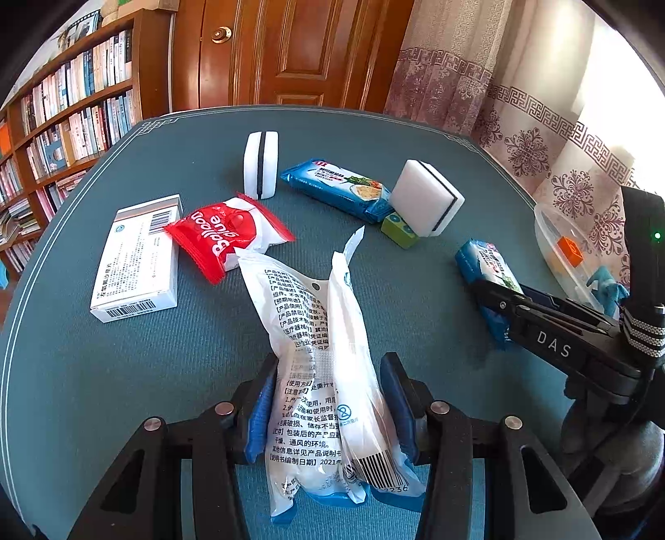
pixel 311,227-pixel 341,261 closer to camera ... Pixel 341,261
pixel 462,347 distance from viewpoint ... 0.160 m
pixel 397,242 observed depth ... 0.206 m
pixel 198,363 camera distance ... 0.126 m
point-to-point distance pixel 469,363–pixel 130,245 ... 0.252 m
